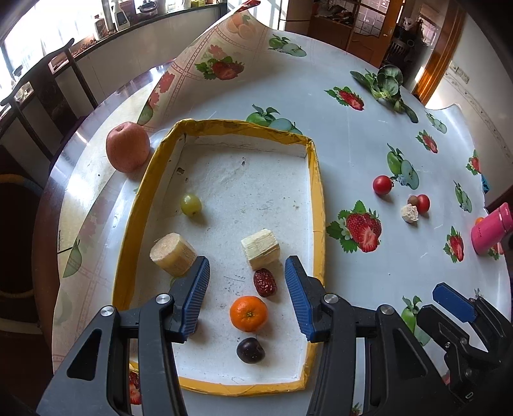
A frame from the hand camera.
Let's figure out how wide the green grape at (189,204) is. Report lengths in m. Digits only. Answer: 0.023
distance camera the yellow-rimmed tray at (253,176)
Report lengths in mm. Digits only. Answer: 255
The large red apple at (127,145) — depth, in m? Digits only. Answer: 0.219
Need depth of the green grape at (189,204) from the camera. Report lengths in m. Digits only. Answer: 0.212
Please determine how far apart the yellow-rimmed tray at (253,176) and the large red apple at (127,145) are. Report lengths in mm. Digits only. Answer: 177
